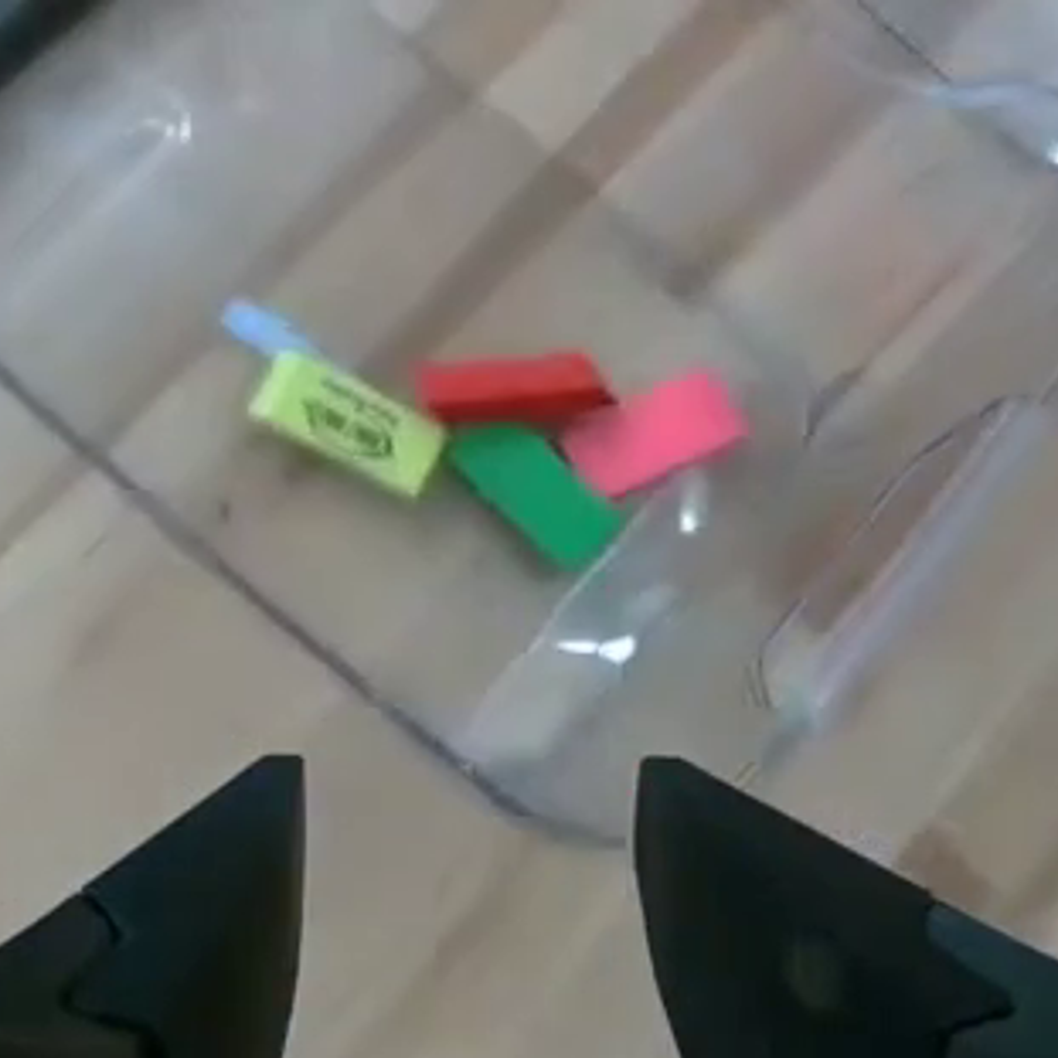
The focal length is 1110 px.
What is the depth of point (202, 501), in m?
0.293
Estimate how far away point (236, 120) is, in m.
0.311
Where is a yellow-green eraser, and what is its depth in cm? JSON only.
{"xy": [318, 406], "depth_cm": 29.2}
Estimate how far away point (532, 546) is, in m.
0.295
